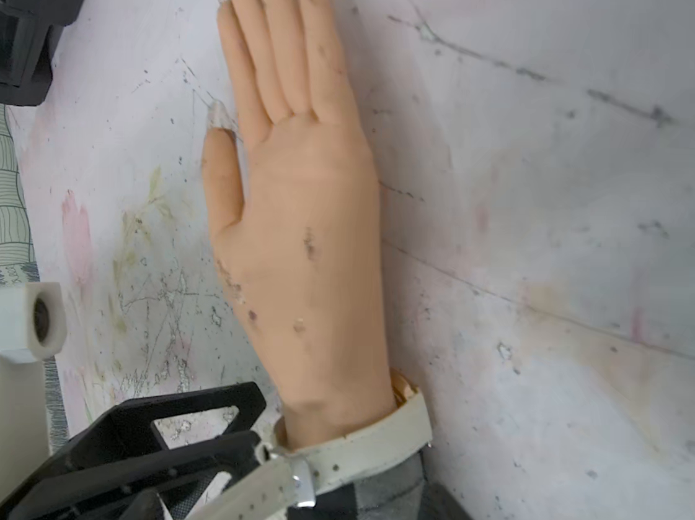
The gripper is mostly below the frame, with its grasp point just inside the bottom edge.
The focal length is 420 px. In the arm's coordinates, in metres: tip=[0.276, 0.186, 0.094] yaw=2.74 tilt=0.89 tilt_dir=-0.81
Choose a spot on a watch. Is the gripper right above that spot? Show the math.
Watch: at (368, 447)
Spot straight below the gripper: (463, 403)
Offset right in the image ≈ -0.012 m
Offset up in the image ≈ -0.007 m
Image right, in the arm's axes = (cos(yaw), sin(yaw)) = (cos(2.74), sin(2.74)) = (-0.920, 0.391)
Image up, in the arm's axes = (-sin(yaw), cos(yaw)) = (-0.391, -0.920)
Move = offset right × image right + offset up × image up = -0.012 × (-0.920, 0.391) + (-0.007) × (-0.391, -0.920) = (0.014, 0.002) m
Target = tip + move = (0.276, 0.186) + (0.014, 0.002) = (0.290, 0.188) m
Length of the move = √(0.014² + 0.002²) = 0.014 m
Lined up (within 0.02 m)? 0.014 < 0.02, so yes
